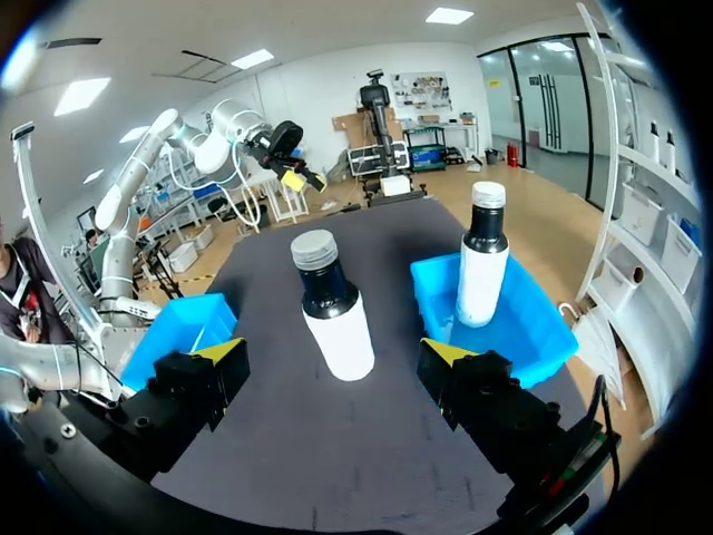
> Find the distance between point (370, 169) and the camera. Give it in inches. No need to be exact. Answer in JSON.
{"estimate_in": 136}
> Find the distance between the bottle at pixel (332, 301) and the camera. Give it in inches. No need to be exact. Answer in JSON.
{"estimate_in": 9}
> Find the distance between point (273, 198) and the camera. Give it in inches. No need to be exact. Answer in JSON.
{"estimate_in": 114}
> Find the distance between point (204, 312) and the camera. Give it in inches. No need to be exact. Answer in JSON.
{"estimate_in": 16}
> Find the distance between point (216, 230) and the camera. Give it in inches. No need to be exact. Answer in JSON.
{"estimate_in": 134}
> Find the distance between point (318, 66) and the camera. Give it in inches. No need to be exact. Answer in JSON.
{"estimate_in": 120}
